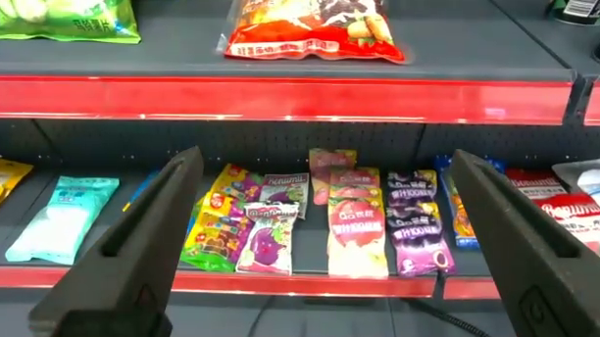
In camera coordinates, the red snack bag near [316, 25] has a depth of 31.2 cm.
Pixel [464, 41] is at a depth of 35.4 cm.
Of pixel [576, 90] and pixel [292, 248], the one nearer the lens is pixel [576, 90].
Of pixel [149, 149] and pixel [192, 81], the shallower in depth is pixel [192, 81].
